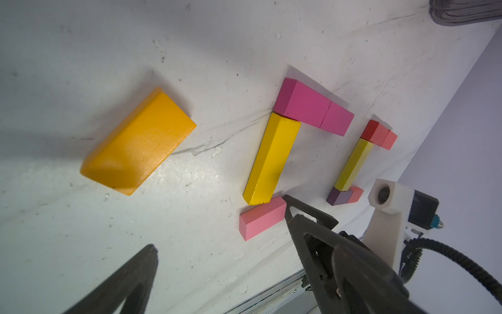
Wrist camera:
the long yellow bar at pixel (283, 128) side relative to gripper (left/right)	Right.
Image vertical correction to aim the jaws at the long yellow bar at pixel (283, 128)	Up.
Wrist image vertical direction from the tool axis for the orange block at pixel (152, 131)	Up.
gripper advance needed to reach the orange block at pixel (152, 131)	0.034 m.
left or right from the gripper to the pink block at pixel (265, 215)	Right.
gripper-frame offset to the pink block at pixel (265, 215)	Right: 0.022 m; down: 0.063 m; forward: 0.091 m.
